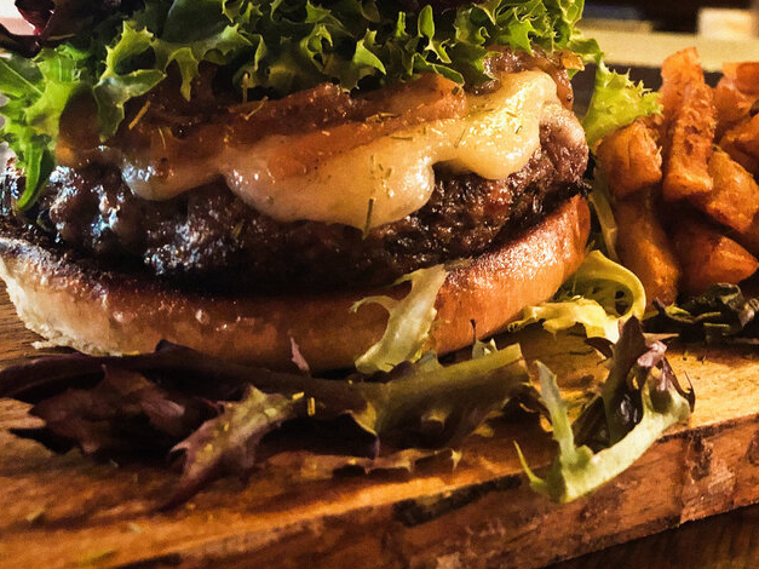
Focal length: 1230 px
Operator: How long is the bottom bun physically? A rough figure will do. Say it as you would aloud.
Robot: One hundred twelve millimetres.
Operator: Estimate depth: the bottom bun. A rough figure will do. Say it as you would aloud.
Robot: Two hundred thirty-six millimetres.
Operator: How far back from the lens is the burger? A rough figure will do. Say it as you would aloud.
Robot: Two hundred forty millimetres.
